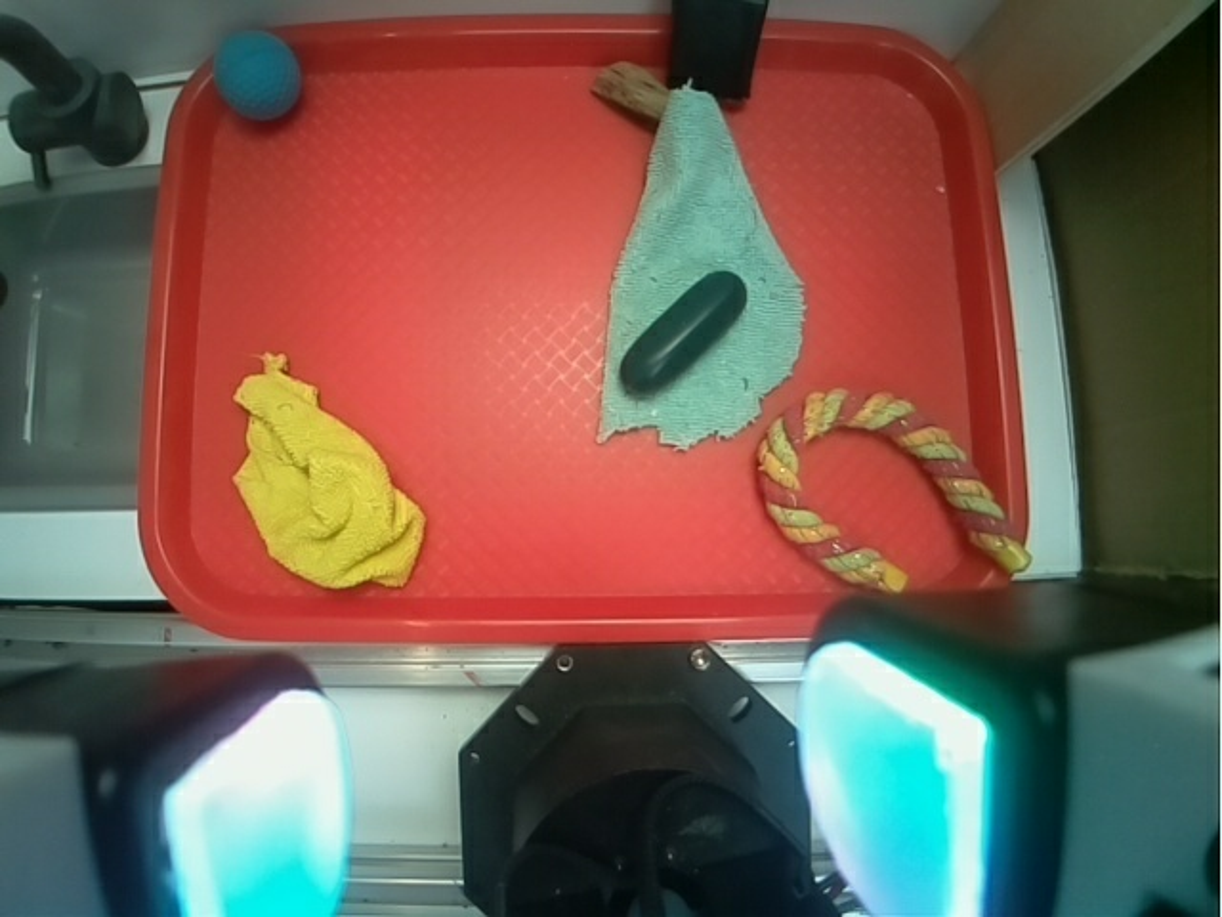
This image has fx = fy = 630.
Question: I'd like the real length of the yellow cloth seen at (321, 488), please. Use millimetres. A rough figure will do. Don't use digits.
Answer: One hundred two millimetres

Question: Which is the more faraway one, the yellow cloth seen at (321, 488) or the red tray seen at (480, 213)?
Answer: The red tray

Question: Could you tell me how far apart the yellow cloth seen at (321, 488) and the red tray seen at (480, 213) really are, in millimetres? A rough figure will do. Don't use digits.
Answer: One hundred fifty-two millimetres

